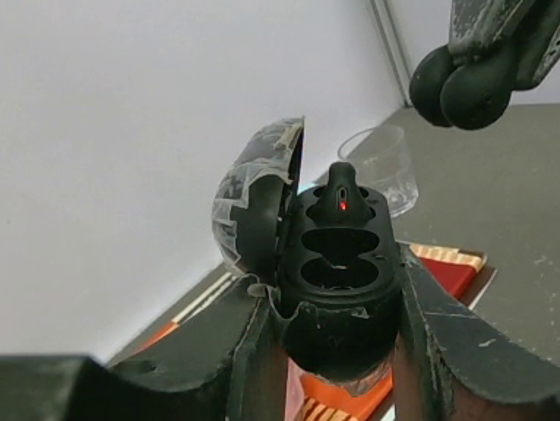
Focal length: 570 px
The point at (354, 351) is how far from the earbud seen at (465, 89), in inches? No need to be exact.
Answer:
About 2 inches
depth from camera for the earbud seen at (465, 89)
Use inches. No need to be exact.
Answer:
About 4 inches
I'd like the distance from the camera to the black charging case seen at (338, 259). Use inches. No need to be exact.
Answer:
About 5 inches
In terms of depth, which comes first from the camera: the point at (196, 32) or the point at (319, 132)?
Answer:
The point at (196, 32)
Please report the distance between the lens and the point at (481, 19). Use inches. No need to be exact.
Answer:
About 4 inches
